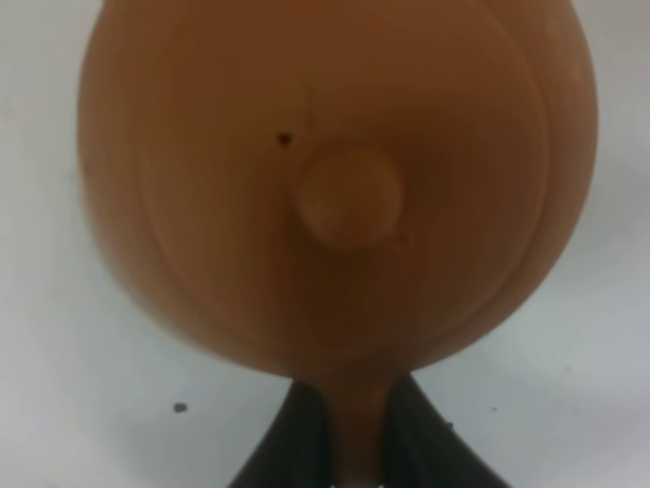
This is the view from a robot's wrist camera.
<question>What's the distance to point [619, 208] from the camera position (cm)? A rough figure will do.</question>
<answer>18 cm from the camera.</answer>
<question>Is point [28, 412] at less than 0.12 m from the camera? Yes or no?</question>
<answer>No</answer>
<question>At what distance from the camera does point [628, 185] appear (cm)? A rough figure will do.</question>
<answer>Depth: 18 cm.</answer>
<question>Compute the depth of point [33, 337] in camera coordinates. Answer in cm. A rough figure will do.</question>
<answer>17 cm.</answer>
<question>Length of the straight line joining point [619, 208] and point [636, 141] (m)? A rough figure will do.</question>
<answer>0.02 m</answer>
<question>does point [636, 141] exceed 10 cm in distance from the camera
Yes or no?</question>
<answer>Yes</answer>
